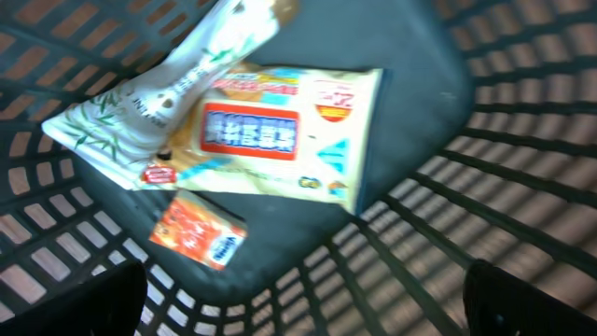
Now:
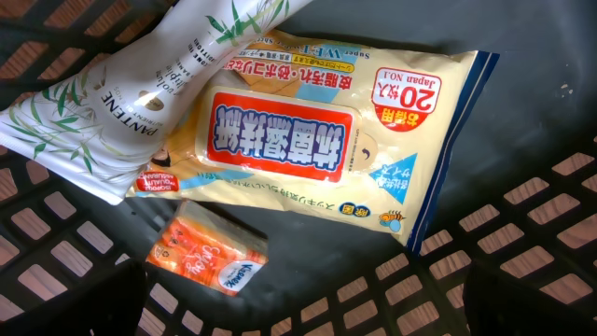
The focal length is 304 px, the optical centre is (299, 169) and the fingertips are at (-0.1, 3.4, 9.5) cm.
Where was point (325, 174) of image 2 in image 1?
[285, 154]
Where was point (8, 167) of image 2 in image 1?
[49, 162]
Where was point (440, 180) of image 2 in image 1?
[368, 157]
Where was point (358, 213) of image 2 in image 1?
[312, 185]
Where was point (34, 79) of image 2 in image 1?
[82, 94]
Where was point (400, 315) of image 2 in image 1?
[359, 275]
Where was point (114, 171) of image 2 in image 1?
[133, 157]
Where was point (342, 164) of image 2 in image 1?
[296, 147]
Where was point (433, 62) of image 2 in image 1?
[351, 75]
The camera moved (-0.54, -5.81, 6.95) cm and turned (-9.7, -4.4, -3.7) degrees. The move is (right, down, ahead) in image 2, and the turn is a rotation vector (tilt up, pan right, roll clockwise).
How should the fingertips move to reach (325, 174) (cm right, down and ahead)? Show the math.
Same point in image 1: (285, 154)
Lens distortion: small
Corrected for the turn = (285, 154) rotated by (9.7, 4.4, 3.7) degrees = (311, 101)
Parallax in y = 101 - 174 = -73 px
Pixels from centre = 101 - 169 = -68 px
Depth = (focal length * move down - pixels from centre * move ahead) / parallax = (304 * (-5.81) - (-68) * 6.95) / (-73) = (-1766.24 - (-472.6)) / (-73) = -1293.64 / (-73) = 17.7 cm
Right of the camera = (x - centre x) * depth / focal length = (325 - 299) * 17.7 / 304 = 1.5 cm
Down from the camera = (y - centre y) * depth / focal length = (174 - 169) * 17.7 / 304 = 0.3 cm
Offset = (right, down, depth) - fingertips = (1.5, 0.3, 17.7) - (-0.1, 3.4, 9.5) = (1.6, -3.1, 8.2) cm
If I closed now, would that point be between the fingertips? no
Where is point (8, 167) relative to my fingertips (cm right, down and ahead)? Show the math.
Same point in image 1: (49, 162)
Lens distortion: small
Corrected for the turn = (49, 162) rotated by (9.7, 4.4, 3.7) degrees = (84, 97)
Parallax in x = 84 - 8 = 76 px
Pixels from centre = 84 - 299 = -215 px
Depth = (focal length * move right - pixels from centre * move ahead) / parallax = (304 * (-0.54) - (-215) * 6.95) / 76 = (-164.16 - (-1494.25)) / 76 = 1330.09 / 76 = 17.5 cm
Right of the camera ≈ -17.0 cm
Down from the camera ≈ -0.1 cm
Offset = (right, down, depth) - fingertips = (-17.0, -0.1, 17.5) - (-0.1, 3.4, 9.5) = (-16.9, -3.5, 8.0) cm
If I closed now, would that point be between the fingertips? no
